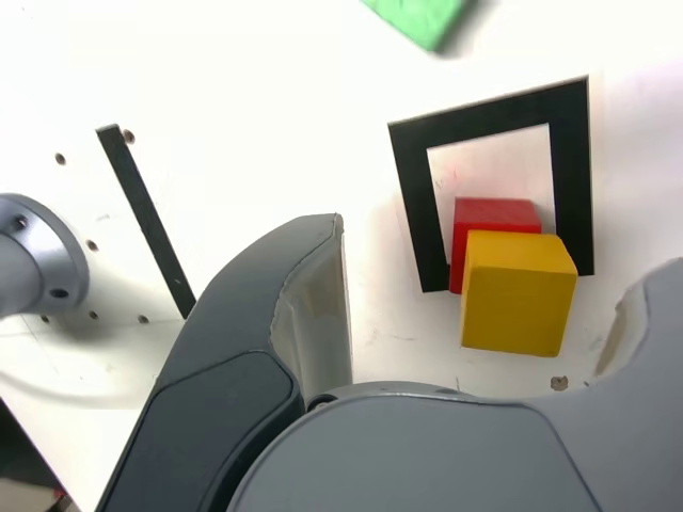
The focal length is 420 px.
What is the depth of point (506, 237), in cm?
19.0
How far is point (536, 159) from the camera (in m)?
0.217
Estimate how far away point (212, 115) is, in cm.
25.1
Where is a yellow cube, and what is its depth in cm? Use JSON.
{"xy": [520, 274], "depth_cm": 16.4}
